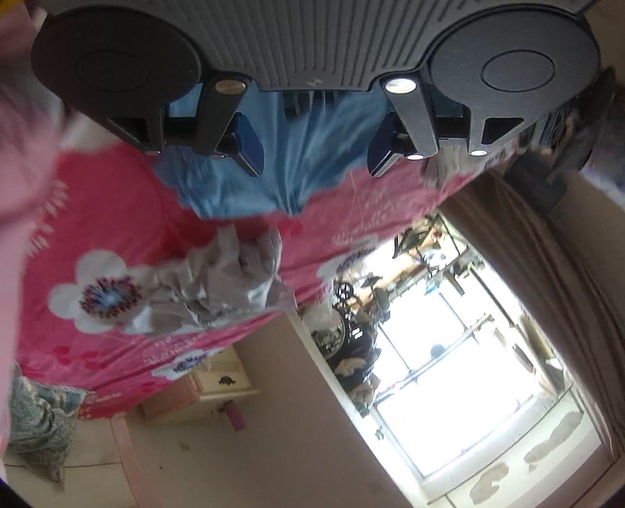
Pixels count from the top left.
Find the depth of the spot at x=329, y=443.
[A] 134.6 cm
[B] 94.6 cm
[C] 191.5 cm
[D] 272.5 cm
A
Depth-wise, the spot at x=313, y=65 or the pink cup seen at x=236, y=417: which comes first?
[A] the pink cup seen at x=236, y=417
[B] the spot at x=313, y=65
B
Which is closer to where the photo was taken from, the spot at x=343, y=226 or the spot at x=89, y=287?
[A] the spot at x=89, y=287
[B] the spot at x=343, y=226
A
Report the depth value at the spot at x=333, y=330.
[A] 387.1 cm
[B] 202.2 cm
B
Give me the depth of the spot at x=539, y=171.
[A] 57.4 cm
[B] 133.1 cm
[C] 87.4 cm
B
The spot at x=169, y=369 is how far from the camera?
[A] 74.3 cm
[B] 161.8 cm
A
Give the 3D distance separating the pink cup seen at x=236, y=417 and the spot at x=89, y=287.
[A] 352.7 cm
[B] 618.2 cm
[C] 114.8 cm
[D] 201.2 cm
C
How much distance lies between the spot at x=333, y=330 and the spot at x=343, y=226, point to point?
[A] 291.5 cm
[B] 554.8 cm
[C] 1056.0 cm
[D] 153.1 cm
D
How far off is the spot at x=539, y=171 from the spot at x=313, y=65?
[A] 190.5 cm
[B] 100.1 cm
A
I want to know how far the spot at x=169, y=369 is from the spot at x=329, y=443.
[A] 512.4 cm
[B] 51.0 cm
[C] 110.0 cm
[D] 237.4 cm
C
